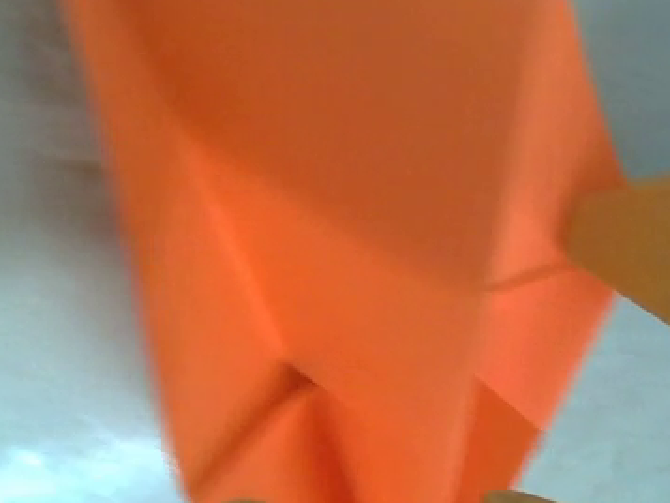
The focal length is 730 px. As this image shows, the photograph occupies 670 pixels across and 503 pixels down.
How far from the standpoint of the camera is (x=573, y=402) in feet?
0.728

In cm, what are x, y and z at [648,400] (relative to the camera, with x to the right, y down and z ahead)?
(10.7, 5.1, 24.5)

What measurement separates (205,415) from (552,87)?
4.23 inches

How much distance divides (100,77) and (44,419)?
64mm

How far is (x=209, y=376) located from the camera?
0.465 ft

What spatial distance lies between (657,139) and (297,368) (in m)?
0.134

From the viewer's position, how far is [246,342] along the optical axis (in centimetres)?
14.6

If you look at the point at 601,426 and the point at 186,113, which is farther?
the point at 601,426

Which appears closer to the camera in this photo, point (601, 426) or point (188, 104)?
point (188, 104)

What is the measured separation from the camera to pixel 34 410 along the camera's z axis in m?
0.136

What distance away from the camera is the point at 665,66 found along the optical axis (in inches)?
8.18

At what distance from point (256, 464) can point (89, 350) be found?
40mm

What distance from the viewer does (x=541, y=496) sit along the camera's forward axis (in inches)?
8.84

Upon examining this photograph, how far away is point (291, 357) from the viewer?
150 millimetres

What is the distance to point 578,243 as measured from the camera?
174mm

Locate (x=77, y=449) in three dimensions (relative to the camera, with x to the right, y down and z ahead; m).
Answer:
(-0.049, 0.038, 0.142)

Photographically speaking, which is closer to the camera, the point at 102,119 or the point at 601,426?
the point at 102,119
